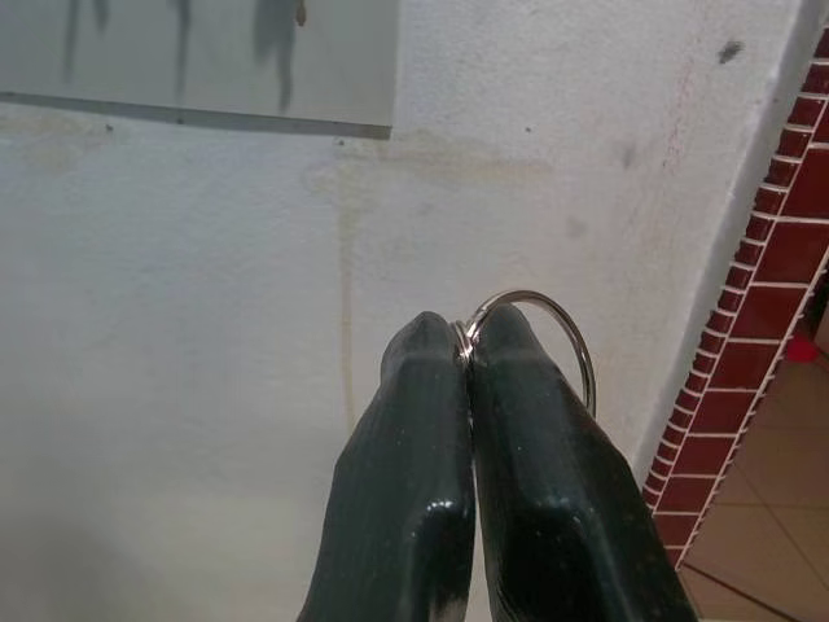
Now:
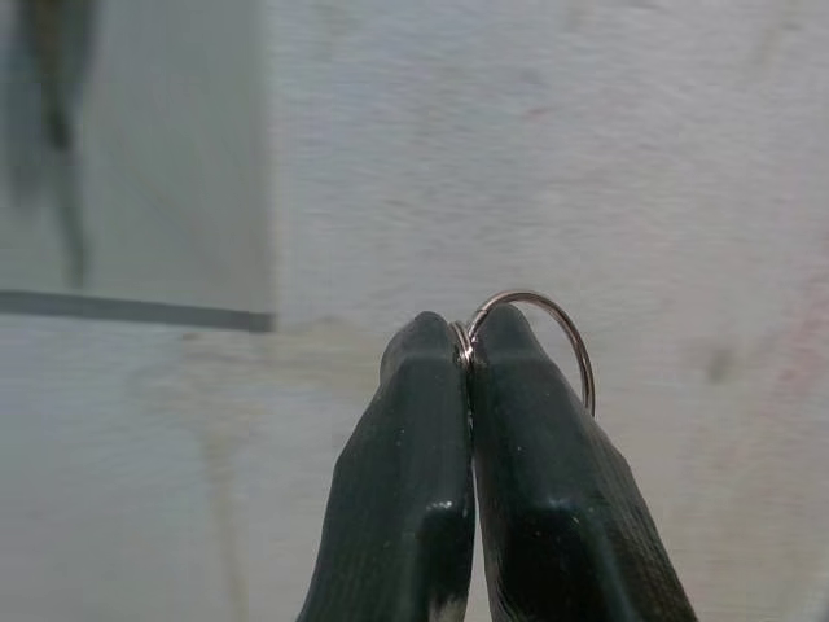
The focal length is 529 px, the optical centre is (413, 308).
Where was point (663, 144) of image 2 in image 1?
[604, 67]
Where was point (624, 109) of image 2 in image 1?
[586, 50]
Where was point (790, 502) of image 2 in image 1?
[670, 262]
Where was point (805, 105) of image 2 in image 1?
[665, 49]
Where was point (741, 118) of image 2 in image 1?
[638, 55]
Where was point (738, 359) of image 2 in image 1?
[641, 178]
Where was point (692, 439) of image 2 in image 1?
[620, 225]
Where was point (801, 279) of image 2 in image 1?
[668, 135]
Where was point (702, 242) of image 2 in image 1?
[622, 116]
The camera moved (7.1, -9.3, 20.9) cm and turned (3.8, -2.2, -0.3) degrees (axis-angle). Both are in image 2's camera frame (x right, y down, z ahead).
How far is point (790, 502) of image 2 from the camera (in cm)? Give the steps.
Same point in image 1: (670, 262)
Lens distortion: small
With the camera's turn undone = (670, 262) rotated by (-3.8, 2.2, 0.3) degrees = (695, 298)
Disparity in y = 298 − 502 = -204 px
Pixels from centre = 298 − 308 = -10 px
Depth = (focal length × move down − pixels from centre × move ahead) / disparity = (529 × (-9.3) − (-10) × 20.9) / (-204) = (-4919.7 − (-209)) / (-204) = -4710.7 / (-204) = 23.1 cm
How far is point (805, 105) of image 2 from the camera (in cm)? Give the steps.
Same point in image 1: (665, 49)
Lens distortion: small
With the camera's turn undone = (665, 49) rotated by (-3.8, 2.2, 0.3) degrees = (684, 88)
Disparity in x = 684 − 805 = -121 px
Pixels from centre = 684 − 413 = 271 px
Depth = (focal length × move right − pixels from centre × move ahead) / disparity = (529 × 7.1 − 271 × 20.9) / (-121) = (3755.9 − 5663.9) / (-121) = -1908 / (-121) = 15.8 cm
